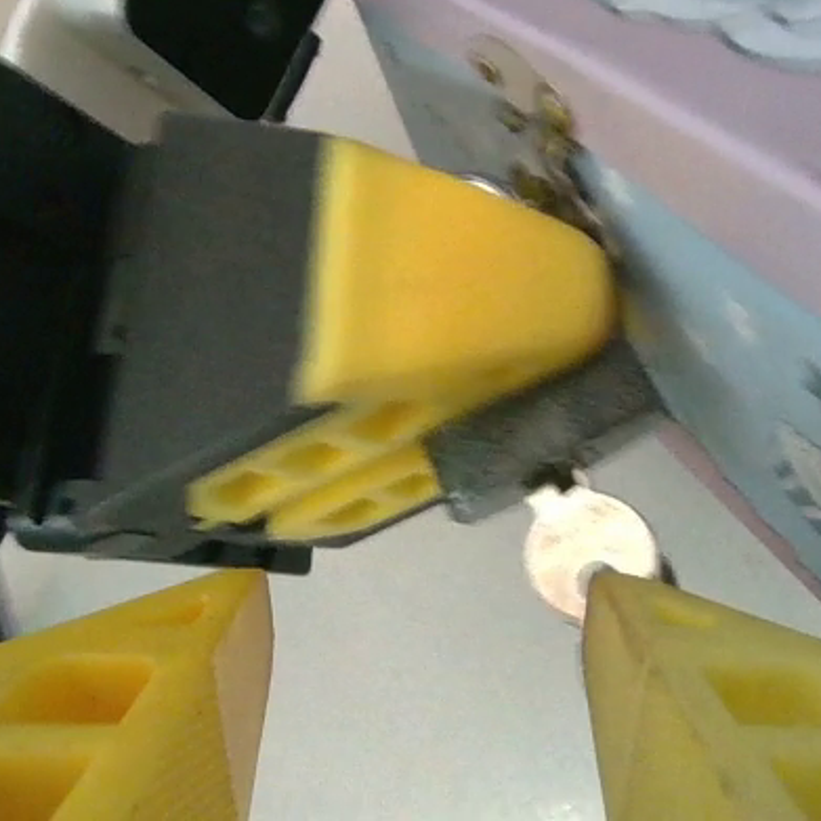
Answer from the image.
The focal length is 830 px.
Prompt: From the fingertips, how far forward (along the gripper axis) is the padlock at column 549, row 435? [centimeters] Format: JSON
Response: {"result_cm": 2.0}

